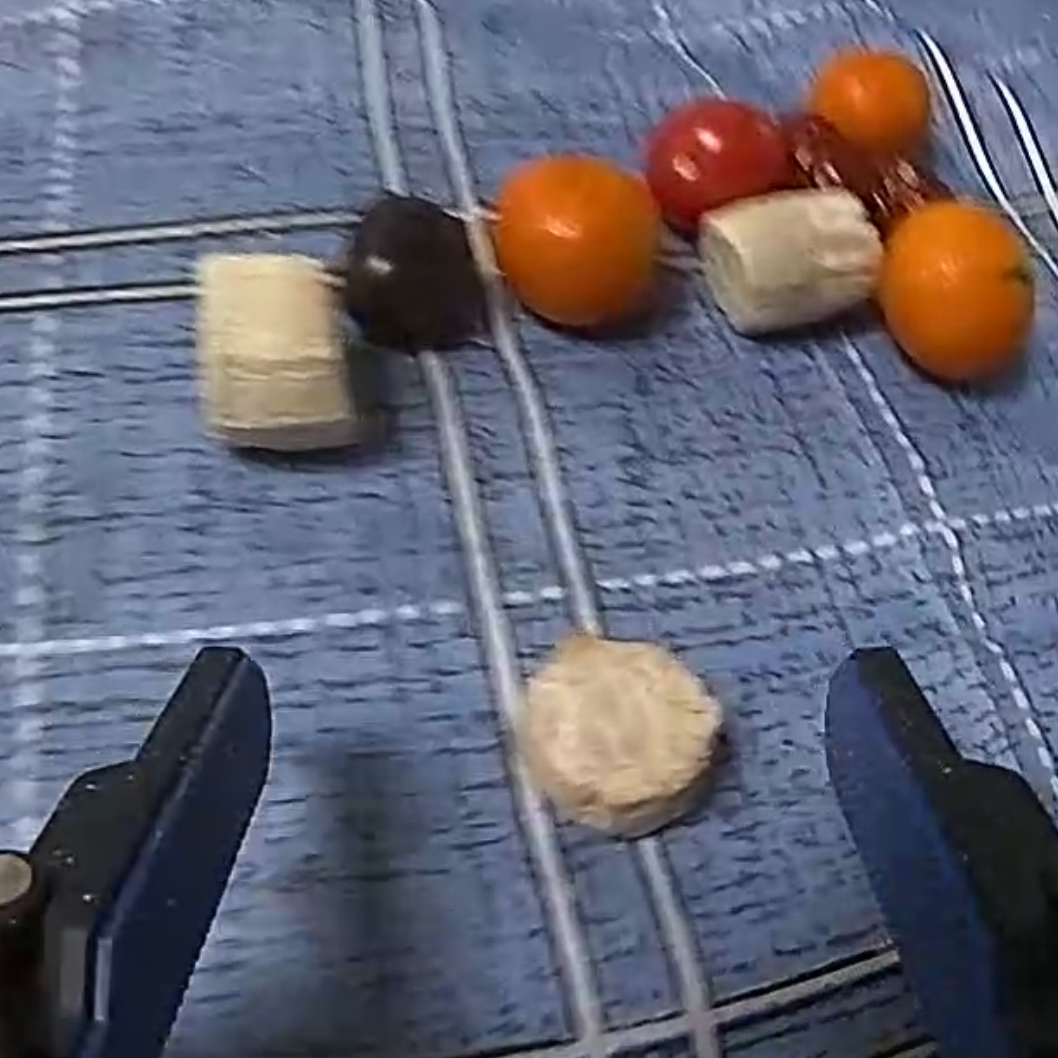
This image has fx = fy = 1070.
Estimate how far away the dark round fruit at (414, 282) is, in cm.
19.5
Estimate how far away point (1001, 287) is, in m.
0.192
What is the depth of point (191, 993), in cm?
11.6
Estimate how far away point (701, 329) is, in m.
0.209
